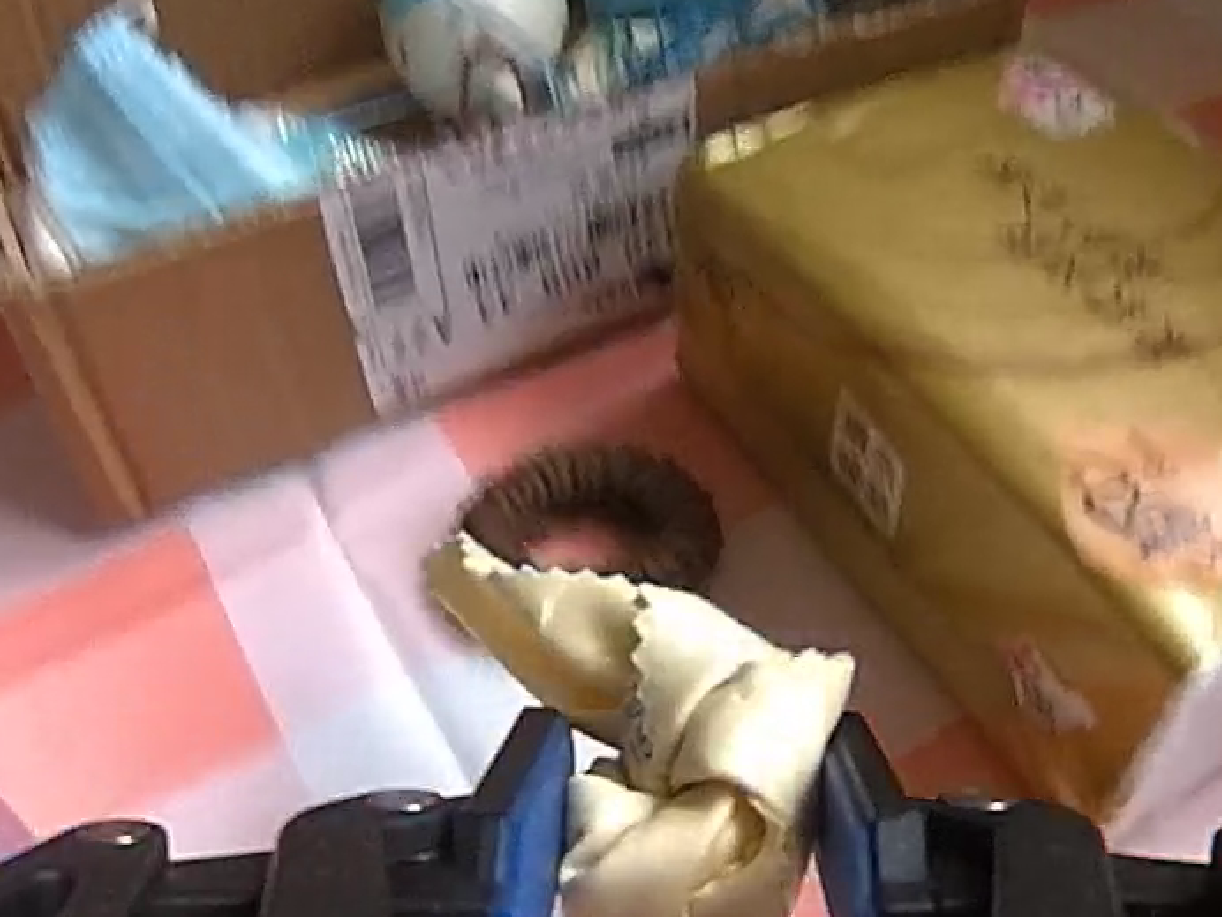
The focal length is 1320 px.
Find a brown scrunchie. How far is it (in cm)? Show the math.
Pixel: (626, 490)
Edge pixels: (480, 490), (721, 528)
Size in the image = √((721 − 480)² + (528 − 490)²) = 244 px
Real size ≈ 4.5 cm
Depth = focal length × real size / size in the image = 1320 × 4.5 / 244 = 24.3 cm
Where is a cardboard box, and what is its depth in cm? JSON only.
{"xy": [195, 363], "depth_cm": 22.6}
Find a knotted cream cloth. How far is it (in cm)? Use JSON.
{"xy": [686, 841], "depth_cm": 12.9}
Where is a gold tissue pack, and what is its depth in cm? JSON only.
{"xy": [1108, 433], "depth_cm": 19.1}
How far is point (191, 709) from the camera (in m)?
0.226
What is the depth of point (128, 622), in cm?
23.8
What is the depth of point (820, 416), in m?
0.229
